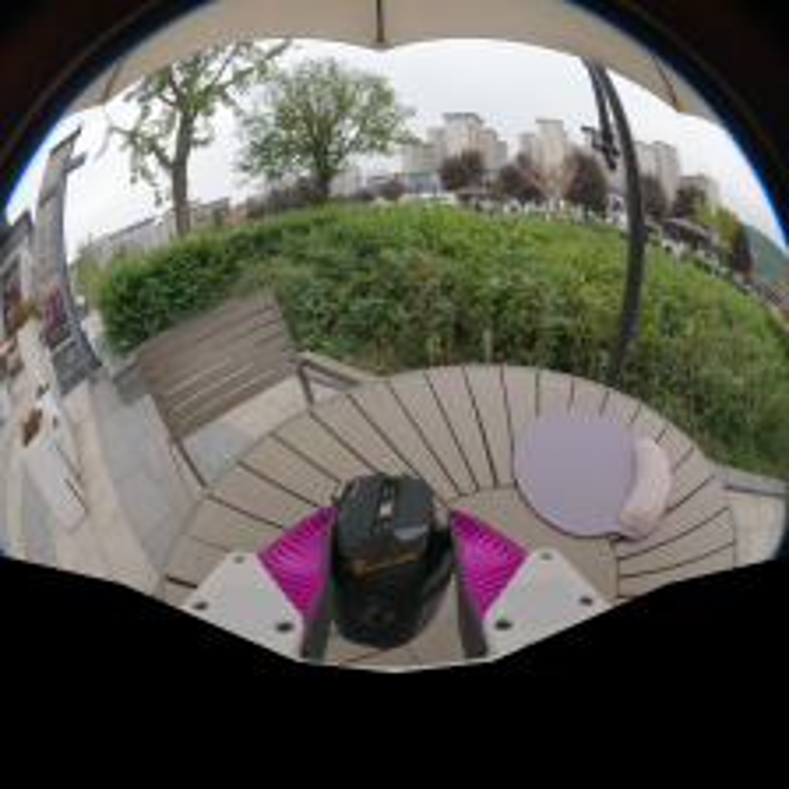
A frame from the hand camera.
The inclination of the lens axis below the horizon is 35°.
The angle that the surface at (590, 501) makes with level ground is 1°.
